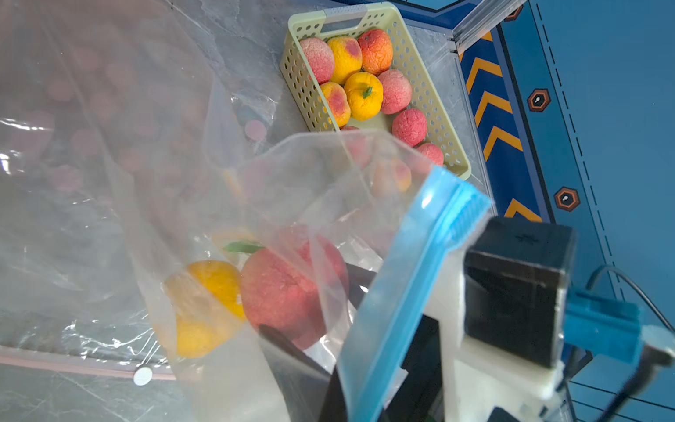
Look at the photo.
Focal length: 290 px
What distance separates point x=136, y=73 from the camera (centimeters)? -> 36.6 centimeters
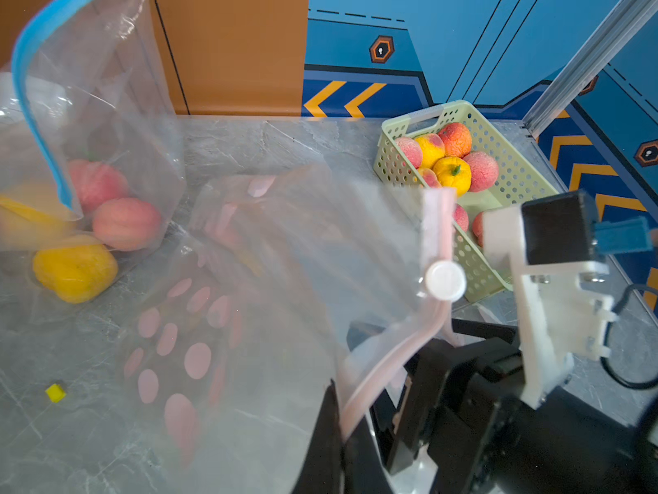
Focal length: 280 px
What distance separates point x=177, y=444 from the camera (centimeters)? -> 28.6 centimeters
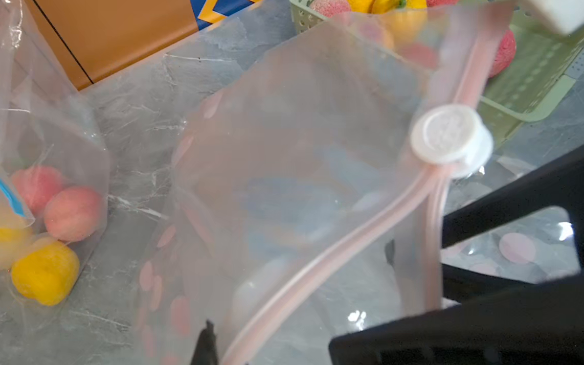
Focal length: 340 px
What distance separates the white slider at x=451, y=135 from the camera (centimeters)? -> 9.5 centimeters
